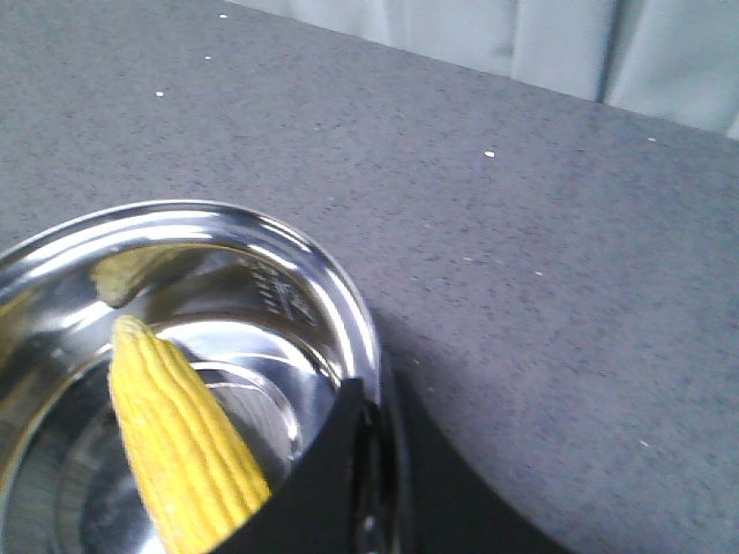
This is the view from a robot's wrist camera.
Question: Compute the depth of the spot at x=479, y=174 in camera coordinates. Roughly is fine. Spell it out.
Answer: forty-eight centimetres

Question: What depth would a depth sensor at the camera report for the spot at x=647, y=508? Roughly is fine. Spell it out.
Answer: thirty-one centimetres

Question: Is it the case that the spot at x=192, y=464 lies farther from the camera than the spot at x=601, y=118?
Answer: no

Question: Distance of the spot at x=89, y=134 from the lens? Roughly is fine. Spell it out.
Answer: fifty-seven centimetres

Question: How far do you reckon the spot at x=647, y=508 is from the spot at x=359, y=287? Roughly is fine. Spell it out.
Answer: twenty-two centimetres

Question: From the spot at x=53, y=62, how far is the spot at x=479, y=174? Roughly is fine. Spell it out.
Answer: fifty centimetres

